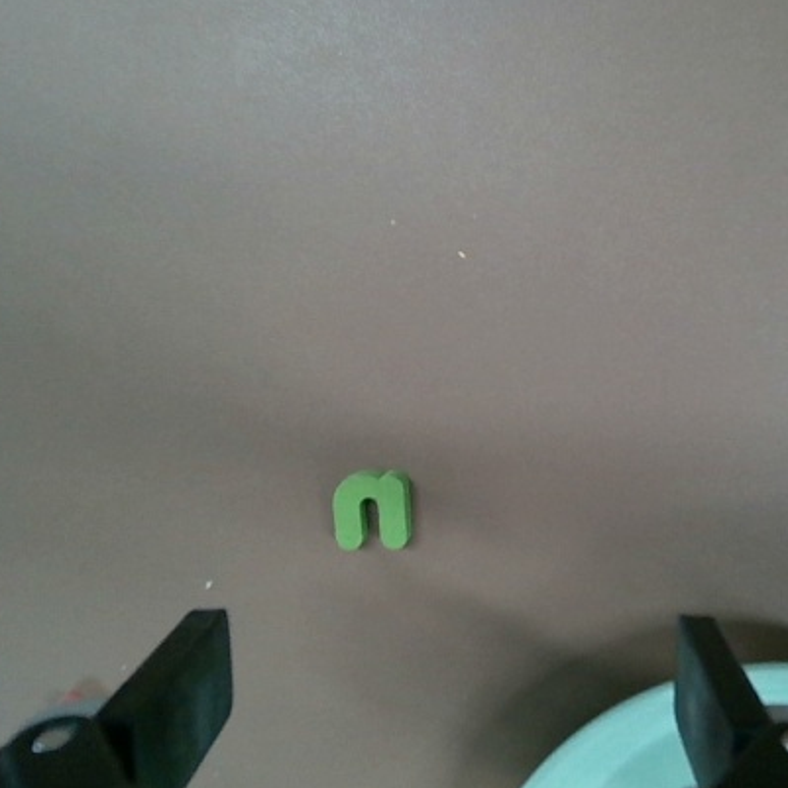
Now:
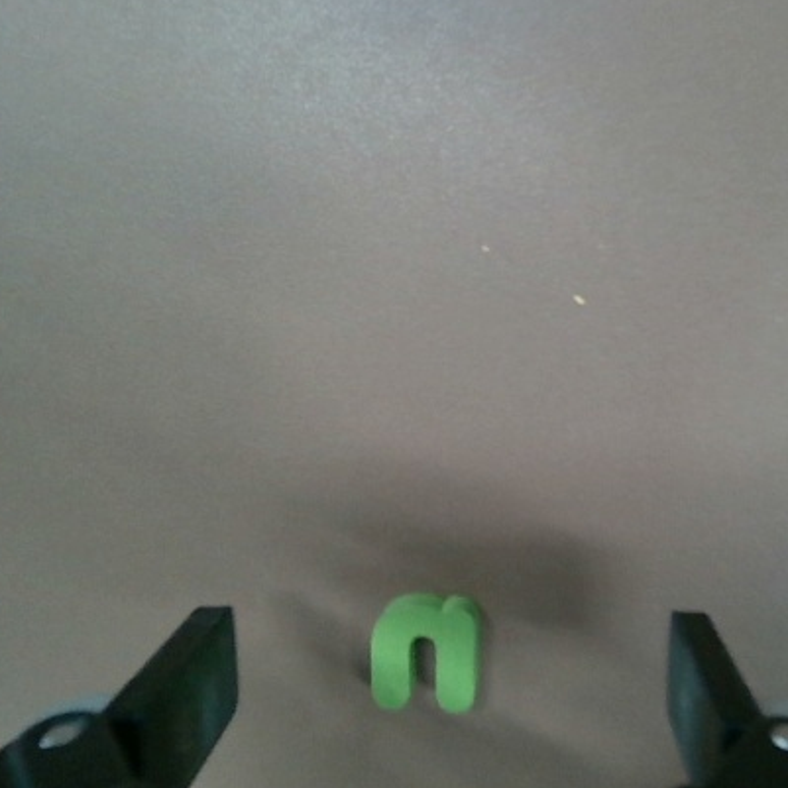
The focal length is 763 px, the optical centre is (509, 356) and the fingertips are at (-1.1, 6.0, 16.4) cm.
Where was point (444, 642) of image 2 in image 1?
[384, 501]
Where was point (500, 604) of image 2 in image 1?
[425, 475]
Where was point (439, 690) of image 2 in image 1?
[382, 534]
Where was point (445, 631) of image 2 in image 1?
[384, 494]
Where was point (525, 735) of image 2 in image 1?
[447, 564]
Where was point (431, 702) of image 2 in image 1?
[377, 542]
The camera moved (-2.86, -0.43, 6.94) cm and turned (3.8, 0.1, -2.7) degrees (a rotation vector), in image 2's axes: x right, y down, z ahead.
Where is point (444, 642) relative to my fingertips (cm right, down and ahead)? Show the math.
In image 1: (384, 501)
Lens distortion: small
With the camera's turn undone = (384, 501) rotated by (-3.8, -0.1, 2.7) degrees = (373, 548)
Parallax in y = 548 - 642 = -94 px
Pixels from centre = 548 - 356 = 192 px
Depth = (focal length * move down - pixels from centre * move ahead) / parallax = (763 * (-0.43) - 192 * 6.94) / (-94) = (-328.09 - 1332.48) / (-94) = -1660.57 / (-94) = 17.7 cm
Right of the camera = (x - centre x) * depth / focal length = (444 - 509) * 17.7 / 763 = -1.5 cm
Down from the camera = (y - centre y) * depth / focal length = (642 - 356) * 17.7 / 763 = 6.6 cm
Offset = (right, down, depth) - fingertips = (-1.5, 6.6, 17.7) - (-1.1, 6.0, 16.4) = (-0.4, 0.6, 1.3) cm
Between the fingers? maybe
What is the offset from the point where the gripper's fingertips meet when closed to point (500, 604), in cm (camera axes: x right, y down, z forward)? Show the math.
In image 1: (425, 475)
Lens distortion: small
With the camera's turn undone = (425, 475) rotated by (-3.8, -0.1, 2.7) degrees = (416, 523)
Parallax in x = 416 - 500 = -84 px
Pixels from centre = 416 - 509 = -93 px
Depth = (focal length * move right - pixels from centre * move ahead) / parallax = (763 * (-2.86) - (-93) * 6.94) / (-84) = (-2182.18 - (-645.42)) / (-84) = -1536.76 / (-84) = 18.3 cm
Right of the camera = (x - centre x) * depth / focal length = (500 - 509) * 18.3 / 763 = -0.2 cm
Down from the camera = (y - centre y) * depth / focal length = (604 - 356) * 18.3 / 763 = 5.9 cm
Offset = (right, down, depth) - fingertips = (-0.2, 5.9, 18.3) - (-1.1, 6.0, 16.4) = (0.9, -0.1, 1.9) cm
Between the fingers? no
